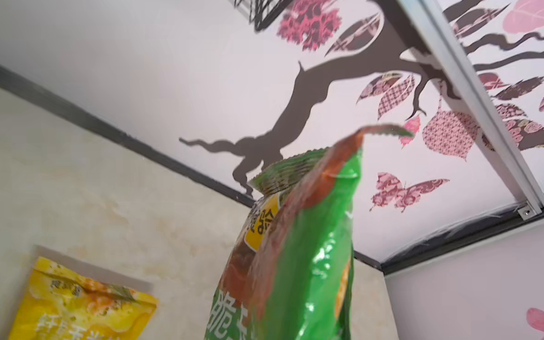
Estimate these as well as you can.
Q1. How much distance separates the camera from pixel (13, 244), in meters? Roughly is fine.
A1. about 0.34 m

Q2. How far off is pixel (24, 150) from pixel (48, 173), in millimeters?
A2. about 35 mm

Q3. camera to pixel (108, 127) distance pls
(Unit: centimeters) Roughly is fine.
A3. about 50 cm

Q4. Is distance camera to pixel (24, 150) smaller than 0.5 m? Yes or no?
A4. yes

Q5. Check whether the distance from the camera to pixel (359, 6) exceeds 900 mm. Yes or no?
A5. no

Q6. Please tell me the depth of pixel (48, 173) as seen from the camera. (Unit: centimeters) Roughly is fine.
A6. about 39 cm

